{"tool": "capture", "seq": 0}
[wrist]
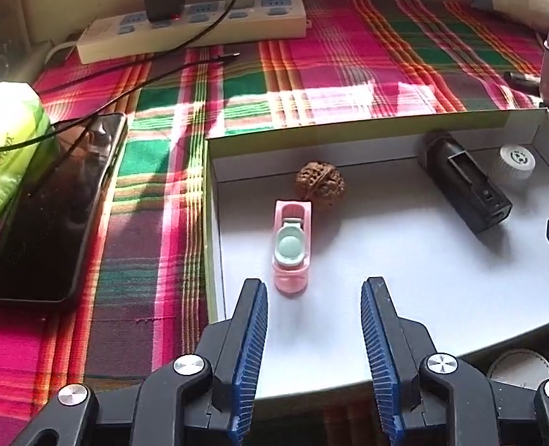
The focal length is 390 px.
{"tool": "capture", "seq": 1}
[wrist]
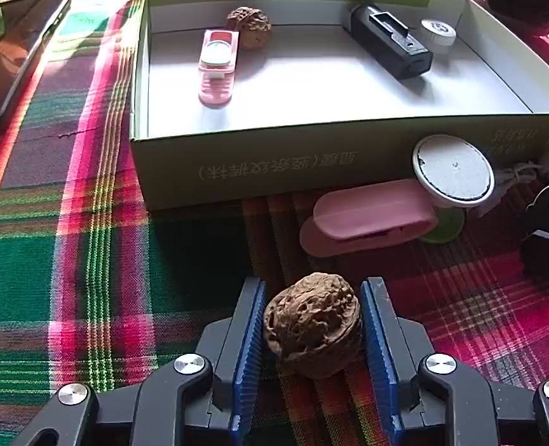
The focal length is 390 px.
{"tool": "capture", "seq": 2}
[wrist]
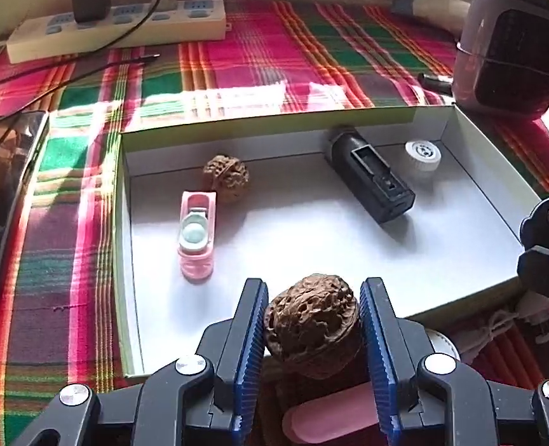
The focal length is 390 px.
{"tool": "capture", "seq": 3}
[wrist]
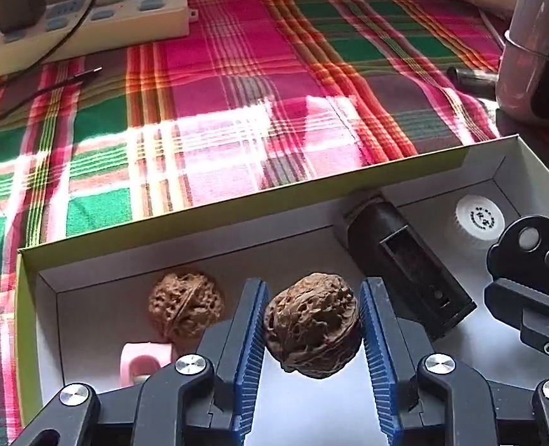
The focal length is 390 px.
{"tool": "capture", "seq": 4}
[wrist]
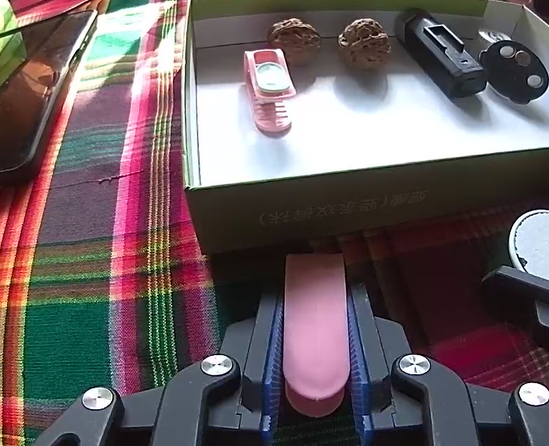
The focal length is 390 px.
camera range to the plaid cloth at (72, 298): 129 millimetres
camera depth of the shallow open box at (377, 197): 126 millimetres
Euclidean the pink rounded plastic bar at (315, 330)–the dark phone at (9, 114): 197 millimetres
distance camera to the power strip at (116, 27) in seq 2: 346 millimetres
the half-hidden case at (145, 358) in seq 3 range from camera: 121 millimetres
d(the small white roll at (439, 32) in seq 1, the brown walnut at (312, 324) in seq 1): 221 millimetres
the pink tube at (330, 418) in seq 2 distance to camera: 135 millimetres
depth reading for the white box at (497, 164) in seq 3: 187 millimetres
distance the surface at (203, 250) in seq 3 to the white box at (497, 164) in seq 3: 159 millimetres
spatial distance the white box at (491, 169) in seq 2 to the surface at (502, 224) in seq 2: 39 millimetres
